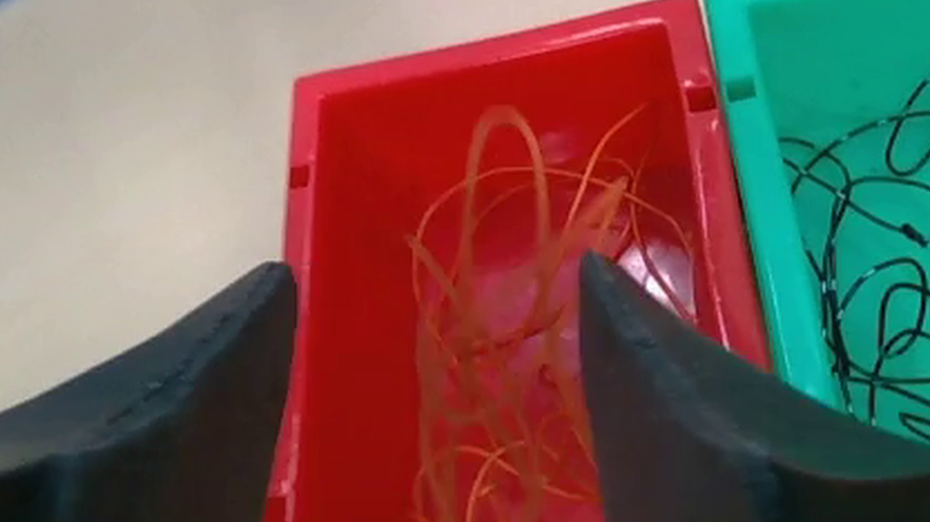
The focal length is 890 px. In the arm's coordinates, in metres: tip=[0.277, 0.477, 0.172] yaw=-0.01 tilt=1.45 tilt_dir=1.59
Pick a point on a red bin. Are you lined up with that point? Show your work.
Red bin: at (353, 295)
Spot straight below the gripper: (584, 461)
Gap right in the image: about -0.053 m
Gap up in the image: about 0.039 m
Image right, in the arm's axes = (cos(yaw), sin(yaw)) = (cos(-0.01), sin(-0.01)) = (1.000, -0.010)
Image up, in the arm's axes = (-sin(yaw), cos(yaw)) = (0.010, 1.000)
Move = gap right * image right + gap up * image up = -0.053 * (1.000, -0.010) + 0.039 * (0.010, 1.000) = (-0.053, 0.040) m
Target = tip + move = (0.277, 0.477) + (-0.053, 0.040) = (0.224, 0.517) m
Distance to move = sqrt((-0.053)^2 + 0.040^2) = 0.066 m
Lined up (within 0.02 m)? 0.066 >= 0.02, so no
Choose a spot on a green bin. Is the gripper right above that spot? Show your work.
Green bin: at (819, 92)
Spot straight below the gripper: (584, 461)
Gap right in the image: about 0.083 m
Gap up in the image: about 0.091 m
Image right, in the arm's axes = (cos(yaw), sin(yaw)) = (cos(-0.01), sin(-0.01)) = (1.000, -0.010)
Image up, in the arm's axes = (-sin(yaw), cos(yaw)) = (0.010, 1.000)
Move = gap right * image right + gap up * image up = 0.083 * (1.000, -0.010) + 0.091 * (0.010, 1.000) = (0.084, 0.090) m
Target = tip + move = (0.277, 0.477) + (0.084, 0.090) = (0.361, 0.567) m
Distance to move = sqrt(0.084^2 + 0.090^2) = 0.123 m
Lined up (within 0.02 m)? 0.123 >= 0.02, so no
